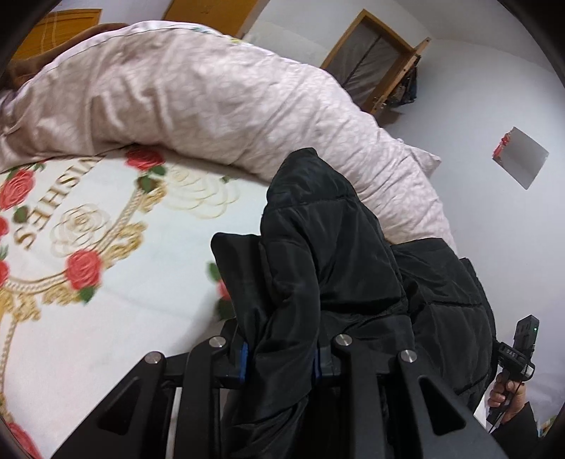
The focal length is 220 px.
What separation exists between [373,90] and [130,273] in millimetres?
3092

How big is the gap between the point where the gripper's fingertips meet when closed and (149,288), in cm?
19.5

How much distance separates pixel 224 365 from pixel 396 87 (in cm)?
228.0

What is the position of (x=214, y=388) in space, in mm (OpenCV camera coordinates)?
(-21, 47, 57)

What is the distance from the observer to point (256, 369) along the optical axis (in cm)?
6.4

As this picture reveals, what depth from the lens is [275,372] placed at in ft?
0.205

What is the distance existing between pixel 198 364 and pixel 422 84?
9.130 ft

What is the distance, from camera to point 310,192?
0.109 metres

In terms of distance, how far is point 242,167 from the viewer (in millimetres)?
492

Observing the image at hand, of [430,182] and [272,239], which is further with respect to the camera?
[430,182]

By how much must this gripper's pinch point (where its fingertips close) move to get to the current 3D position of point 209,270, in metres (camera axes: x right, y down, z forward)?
(-0.099, 0.005, 0.165)

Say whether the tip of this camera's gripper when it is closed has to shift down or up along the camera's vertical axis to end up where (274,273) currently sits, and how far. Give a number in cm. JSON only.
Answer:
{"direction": "up", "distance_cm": 2.3}

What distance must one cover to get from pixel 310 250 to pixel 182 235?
27.1 centimetres

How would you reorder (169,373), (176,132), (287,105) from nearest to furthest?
1. (169,373)
2. (176,132)
3. (287,105)

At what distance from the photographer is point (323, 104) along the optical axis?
1.487ft

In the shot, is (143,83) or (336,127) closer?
(143,83)

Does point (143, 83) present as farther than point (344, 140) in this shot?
No

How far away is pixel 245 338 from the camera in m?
0.077

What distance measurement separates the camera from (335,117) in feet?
1.513

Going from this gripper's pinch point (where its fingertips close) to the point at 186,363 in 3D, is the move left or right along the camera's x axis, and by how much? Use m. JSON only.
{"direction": "left", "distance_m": 0.033}

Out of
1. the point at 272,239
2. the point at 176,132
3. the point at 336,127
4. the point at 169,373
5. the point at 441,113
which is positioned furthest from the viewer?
the point at 441,113

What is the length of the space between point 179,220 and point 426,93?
2.524 m

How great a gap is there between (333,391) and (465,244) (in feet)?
5.006

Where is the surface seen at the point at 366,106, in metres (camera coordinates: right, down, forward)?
(1.001, -1.573, 1.996)

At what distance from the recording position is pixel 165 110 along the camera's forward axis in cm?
30.5

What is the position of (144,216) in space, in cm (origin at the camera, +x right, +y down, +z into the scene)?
(-21.3, -4.1, 29.2)

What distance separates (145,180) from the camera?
1.100 ft
